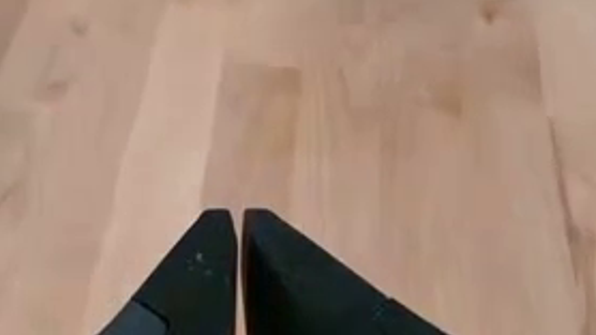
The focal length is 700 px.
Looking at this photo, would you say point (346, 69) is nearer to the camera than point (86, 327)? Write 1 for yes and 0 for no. 0
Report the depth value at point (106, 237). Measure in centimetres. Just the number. 35.2
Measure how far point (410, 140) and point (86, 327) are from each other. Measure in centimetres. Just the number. 20.2
